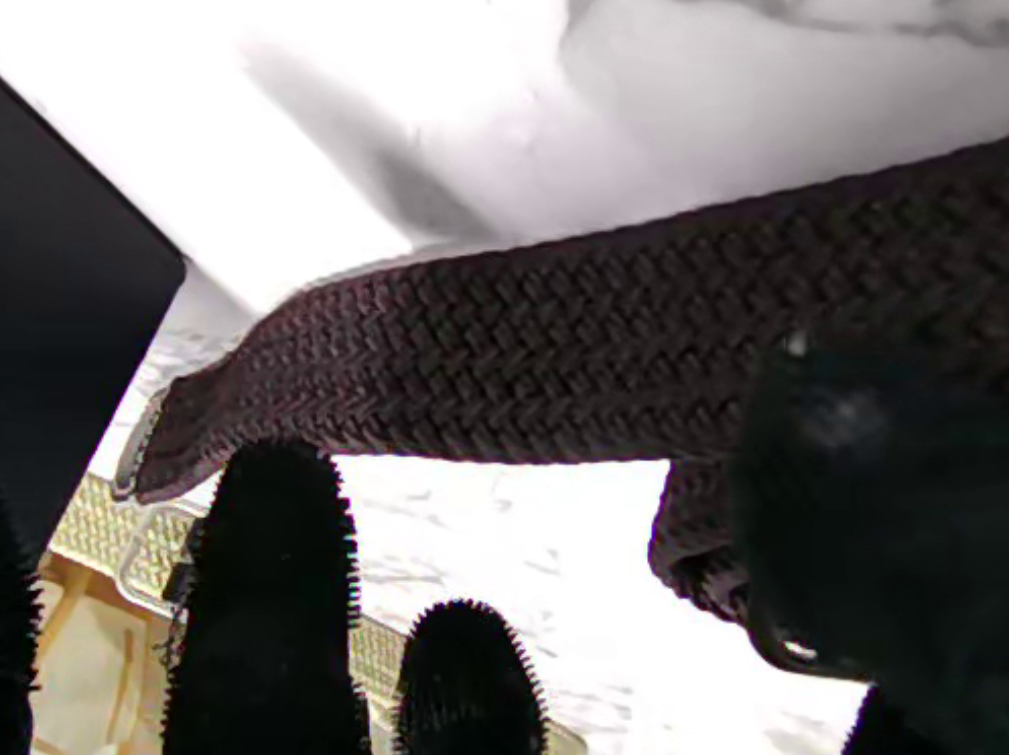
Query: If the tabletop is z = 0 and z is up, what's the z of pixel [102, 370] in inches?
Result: Its height is 1.1in.
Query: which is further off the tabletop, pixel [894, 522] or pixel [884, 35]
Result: Pixel [894, 522] is higher.
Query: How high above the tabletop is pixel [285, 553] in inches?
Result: It's 2.5in up.
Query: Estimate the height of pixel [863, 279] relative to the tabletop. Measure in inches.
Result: It's 0.8in up.
